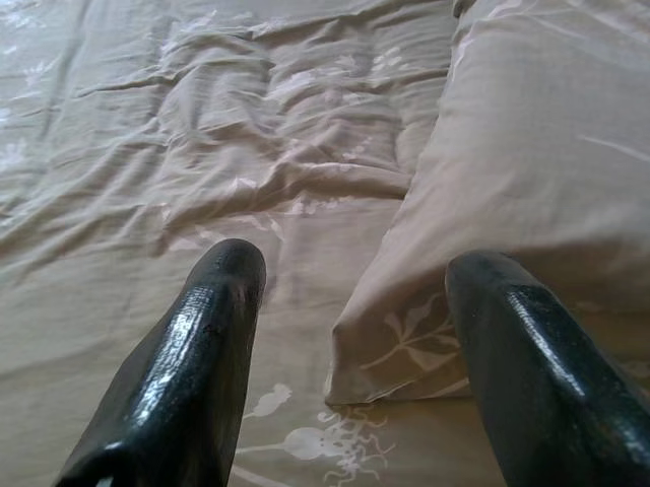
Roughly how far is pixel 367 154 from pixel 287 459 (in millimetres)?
306

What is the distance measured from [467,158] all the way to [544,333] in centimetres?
24.5

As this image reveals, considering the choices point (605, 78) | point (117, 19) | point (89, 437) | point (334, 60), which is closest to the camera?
point (89, 437)

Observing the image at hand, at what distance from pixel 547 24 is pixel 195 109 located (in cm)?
39.4

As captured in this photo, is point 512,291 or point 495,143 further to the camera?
point 495,143

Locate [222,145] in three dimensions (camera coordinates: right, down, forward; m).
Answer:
(-0.121, -0.115, 0.466)

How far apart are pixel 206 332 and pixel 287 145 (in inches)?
16.35

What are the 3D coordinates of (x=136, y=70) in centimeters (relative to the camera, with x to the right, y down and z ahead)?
(-27.0, -24.6, 56.4)

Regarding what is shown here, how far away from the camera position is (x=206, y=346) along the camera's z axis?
0.06 m

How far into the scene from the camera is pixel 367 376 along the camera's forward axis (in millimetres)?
292

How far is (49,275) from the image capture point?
389 millimetres

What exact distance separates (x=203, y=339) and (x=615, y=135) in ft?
1.02

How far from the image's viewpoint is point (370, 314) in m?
0.29

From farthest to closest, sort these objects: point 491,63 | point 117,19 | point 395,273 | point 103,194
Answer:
point 117,19 > point 103,194 > point 491,63 > point 395,273

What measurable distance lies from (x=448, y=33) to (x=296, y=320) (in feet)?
1.47

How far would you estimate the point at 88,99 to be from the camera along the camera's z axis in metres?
0.54

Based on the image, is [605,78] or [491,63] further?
[491,63]

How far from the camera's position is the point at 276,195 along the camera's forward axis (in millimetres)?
419

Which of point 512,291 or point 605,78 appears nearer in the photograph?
point 512,291

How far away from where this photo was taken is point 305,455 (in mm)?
287

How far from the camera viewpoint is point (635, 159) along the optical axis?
25.5 cm

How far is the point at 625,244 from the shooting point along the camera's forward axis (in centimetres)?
22.6

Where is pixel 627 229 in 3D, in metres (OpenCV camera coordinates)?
(0.170, -0.009, 0.228)
